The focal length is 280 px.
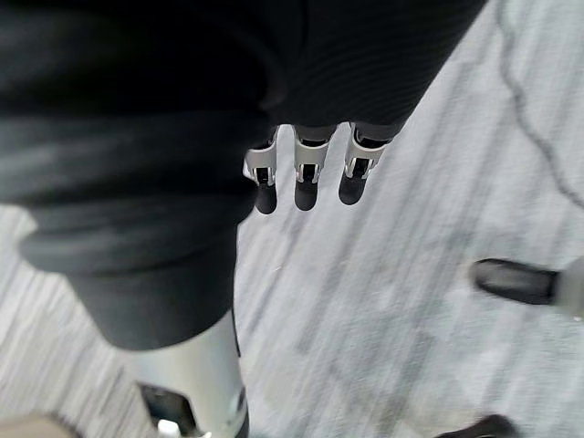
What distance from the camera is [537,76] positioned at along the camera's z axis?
53.3 centimetres

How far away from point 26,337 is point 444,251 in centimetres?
121.3

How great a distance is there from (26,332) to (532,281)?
133.5 centimetres

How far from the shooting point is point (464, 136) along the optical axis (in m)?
0.566

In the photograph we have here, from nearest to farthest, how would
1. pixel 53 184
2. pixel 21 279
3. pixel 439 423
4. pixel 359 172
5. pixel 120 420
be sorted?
1. pixel 53 184
2. pixel 359 172
3. pixel 439 423
4. pixel 120 420
5. pixel 21 279

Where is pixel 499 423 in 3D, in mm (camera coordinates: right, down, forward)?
(367, 333, 467)

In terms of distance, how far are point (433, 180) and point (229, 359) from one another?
60.5 centimetres

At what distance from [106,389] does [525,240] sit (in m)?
1.019

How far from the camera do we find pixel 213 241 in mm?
67

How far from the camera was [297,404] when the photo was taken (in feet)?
1.921

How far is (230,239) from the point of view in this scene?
7.2 cm

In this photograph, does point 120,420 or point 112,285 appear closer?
point 112,285

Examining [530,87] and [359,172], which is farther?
[530,87]

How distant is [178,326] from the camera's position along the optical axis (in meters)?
0.068

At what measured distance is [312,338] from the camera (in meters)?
0.599

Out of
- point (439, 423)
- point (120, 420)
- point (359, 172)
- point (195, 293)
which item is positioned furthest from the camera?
point (120, 420)

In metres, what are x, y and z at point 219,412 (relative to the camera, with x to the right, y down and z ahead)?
(-0.019, 0.054, 0.081)

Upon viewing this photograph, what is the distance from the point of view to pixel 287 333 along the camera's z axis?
2.029 ft

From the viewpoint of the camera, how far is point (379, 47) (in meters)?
0.063

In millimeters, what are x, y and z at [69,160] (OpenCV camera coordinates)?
(-37, -12, 47)

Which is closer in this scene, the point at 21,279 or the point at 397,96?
the point at 397,96

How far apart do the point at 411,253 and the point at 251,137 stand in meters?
0.570

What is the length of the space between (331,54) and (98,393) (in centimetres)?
96.9
